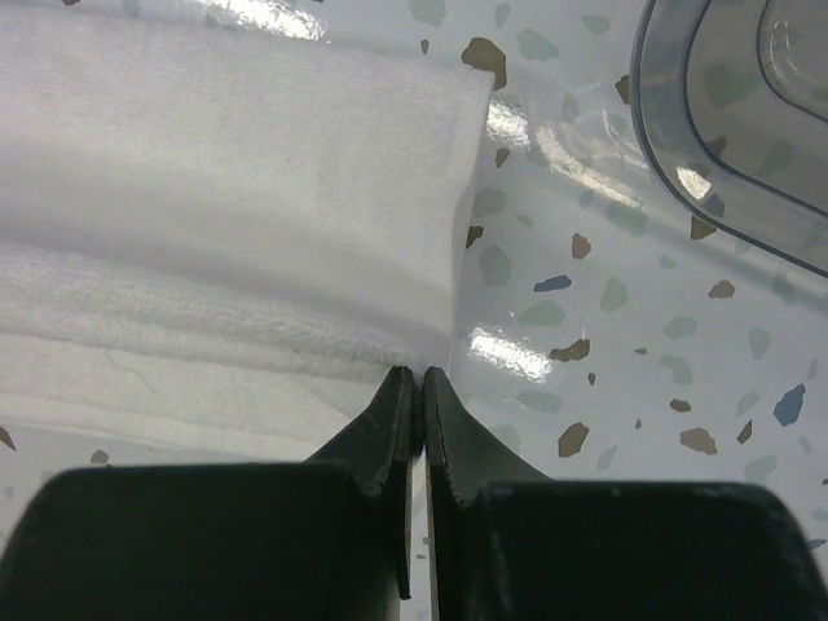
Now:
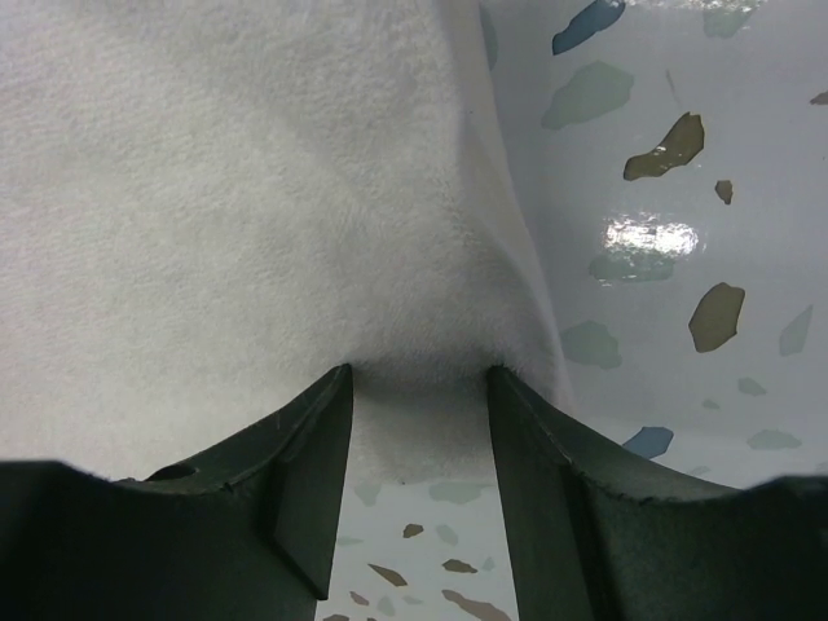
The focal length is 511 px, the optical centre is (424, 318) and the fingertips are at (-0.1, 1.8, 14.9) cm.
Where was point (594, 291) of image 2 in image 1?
[517, 409]
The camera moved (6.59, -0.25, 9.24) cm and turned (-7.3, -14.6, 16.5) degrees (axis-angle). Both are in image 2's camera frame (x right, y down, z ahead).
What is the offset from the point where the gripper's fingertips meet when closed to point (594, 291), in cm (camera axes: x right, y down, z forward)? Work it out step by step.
In image 1: (517, 409)
Lens distortion: small
With the camera's turn undone = (517, 409) rotated by (7.3, 14.6, -16.5) degrees = (673, 297)
Disparity in x = 673 - 594 = 79 px
Pixels from centre = 673 - 424 = 249 px
Depth = (focal length * move right - pixels from centre * move ahead) / disparity = (511 * 6.59 - 249 * 9.24) / 79 = (3367.49 - 2300.76) / 79 = 1066.73 / 79 = 13.5 cm
Right of the camera = (x - centre x) * depth / focal length = (594 - 424) * 13.5 / 511 = 4.5 cm
Down from the camera = (y - centre y) * depth / focal length = (291 - 318) * 13.5 / 511 = -0.7 cm
From the fingertips = (right, down, depth) - fingertips = (4.5, -0.7, 13.5) - (-0.1, 1.8, 14.9) = (4.6, -2.5, -1.4) cm
Would the fingertips close on that exact spot? no
